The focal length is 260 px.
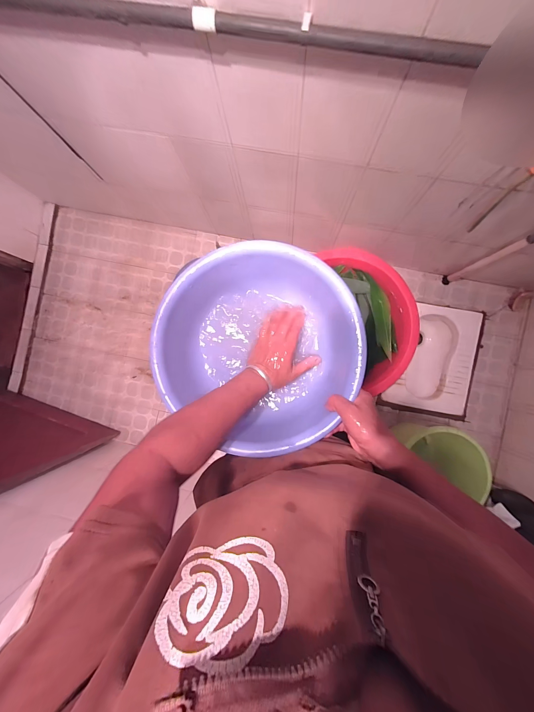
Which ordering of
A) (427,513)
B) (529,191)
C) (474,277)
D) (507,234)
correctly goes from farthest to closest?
(474,277)
(507,234)
(529,191)
(427,513)

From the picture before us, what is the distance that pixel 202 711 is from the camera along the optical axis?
0.352 ft

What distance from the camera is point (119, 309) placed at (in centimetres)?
142.7

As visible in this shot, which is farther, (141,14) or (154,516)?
(141,14)

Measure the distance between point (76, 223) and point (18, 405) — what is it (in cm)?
106.2

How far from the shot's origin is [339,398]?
0.386 metres

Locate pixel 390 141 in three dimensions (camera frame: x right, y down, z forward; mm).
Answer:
(312, -541, 651)

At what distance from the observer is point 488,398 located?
4.036 ft

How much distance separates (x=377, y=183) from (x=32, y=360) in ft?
6.093

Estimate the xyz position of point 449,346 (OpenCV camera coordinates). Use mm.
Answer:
(914, -49, 1298)

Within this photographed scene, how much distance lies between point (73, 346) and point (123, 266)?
523 mm

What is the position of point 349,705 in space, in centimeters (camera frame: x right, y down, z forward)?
(3.7, 15.6, 11.6)

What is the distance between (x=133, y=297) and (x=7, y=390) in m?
0.876

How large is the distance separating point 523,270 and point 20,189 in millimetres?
2355

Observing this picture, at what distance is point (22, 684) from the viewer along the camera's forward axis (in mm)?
125

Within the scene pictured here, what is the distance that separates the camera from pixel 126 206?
1.282 meters

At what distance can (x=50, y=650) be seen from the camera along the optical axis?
0.136 metres

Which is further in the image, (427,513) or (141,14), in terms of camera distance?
(141,14)

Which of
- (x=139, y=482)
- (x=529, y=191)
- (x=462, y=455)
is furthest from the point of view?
(x=462, y=455)

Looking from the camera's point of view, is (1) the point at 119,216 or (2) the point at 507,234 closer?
(2) the point at 507,234

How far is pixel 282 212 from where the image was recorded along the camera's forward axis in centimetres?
107.8

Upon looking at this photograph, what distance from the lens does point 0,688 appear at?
12.1cm

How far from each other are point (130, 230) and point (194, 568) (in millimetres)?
1589
